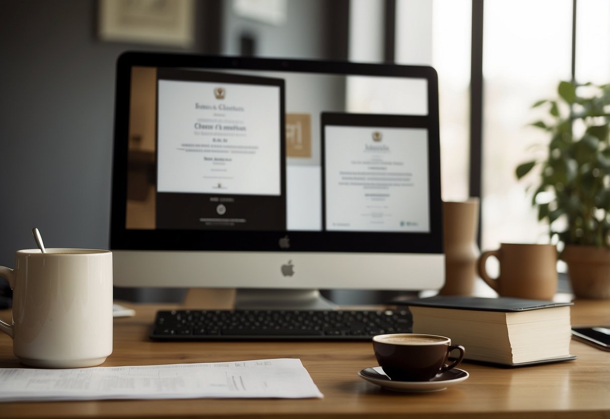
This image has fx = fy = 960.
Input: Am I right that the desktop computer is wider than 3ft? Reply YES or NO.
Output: NO.
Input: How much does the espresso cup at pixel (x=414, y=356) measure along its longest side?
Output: 0.3ft.
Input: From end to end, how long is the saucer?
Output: 0.4ft.
